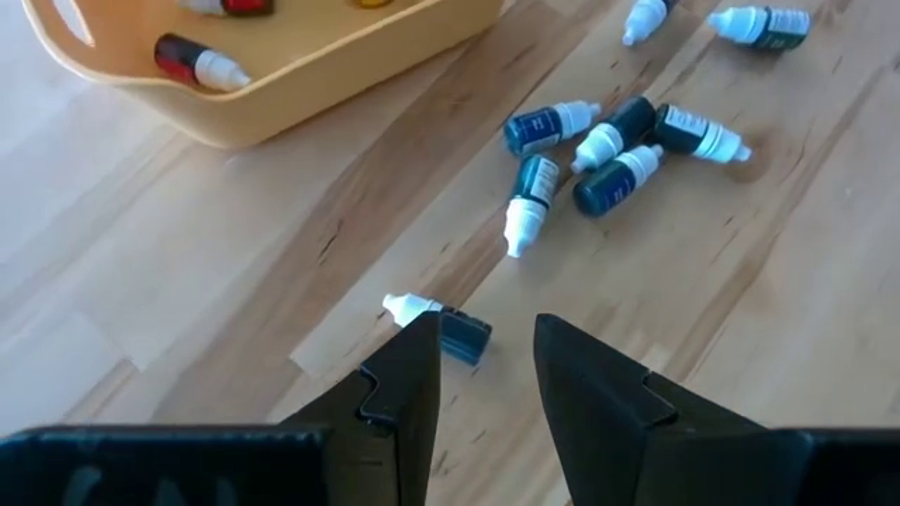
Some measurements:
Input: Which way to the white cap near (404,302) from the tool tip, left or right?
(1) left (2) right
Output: (1)
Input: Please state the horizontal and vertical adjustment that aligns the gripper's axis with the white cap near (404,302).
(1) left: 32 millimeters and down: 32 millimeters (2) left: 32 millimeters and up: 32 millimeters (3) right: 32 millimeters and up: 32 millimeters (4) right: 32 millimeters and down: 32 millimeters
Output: (1)
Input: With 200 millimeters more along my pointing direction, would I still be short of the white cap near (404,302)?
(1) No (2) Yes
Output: (1)
